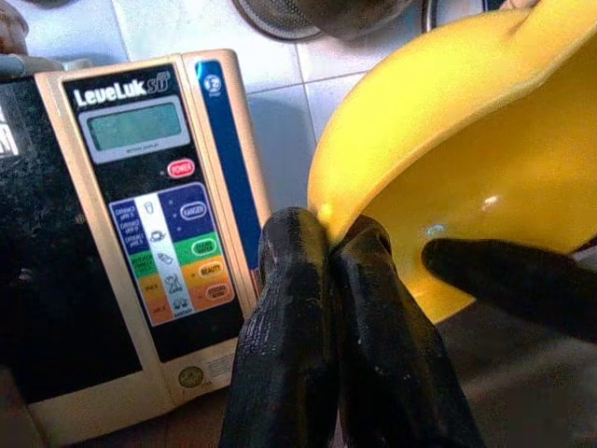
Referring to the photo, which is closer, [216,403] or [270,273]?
[270,273]

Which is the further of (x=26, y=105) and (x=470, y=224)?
(x=26, y=105)

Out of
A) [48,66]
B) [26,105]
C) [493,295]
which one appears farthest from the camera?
[48,66]

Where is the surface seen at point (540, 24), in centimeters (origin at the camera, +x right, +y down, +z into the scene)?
(4.4, -3.6, 6.8)

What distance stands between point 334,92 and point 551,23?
1.364ft

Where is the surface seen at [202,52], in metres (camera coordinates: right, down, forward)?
(-0.070, -0.123, 0.271)

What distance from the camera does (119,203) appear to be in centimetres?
26.6

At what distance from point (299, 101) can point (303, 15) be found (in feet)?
0.31

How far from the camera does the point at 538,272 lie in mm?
136

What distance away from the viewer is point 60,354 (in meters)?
0.27

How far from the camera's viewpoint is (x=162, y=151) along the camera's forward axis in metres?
0.27

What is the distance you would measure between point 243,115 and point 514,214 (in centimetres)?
19.9

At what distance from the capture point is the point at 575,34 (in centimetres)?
6.4

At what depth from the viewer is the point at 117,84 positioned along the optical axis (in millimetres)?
256

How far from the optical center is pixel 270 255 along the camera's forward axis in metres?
0.08

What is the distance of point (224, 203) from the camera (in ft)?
0.94

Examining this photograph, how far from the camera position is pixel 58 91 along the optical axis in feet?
0.81

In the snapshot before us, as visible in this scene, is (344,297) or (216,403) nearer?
(344,297)

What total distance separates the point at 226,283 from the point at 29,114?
17.6 centimetres

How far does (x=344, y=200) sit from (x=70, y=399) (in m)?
0.30

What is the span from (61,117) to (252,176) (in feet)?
0.44

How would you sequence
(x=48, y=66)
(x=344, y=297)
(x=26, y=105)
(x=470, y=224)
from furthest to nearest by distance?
(x=48, y=66) > (x=26, y=105) > (x=470, y=224) > (x=344, y=297)

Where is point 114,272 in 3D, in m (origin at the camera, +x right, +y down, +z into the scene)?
(-0.134, 0.036, 0.272)
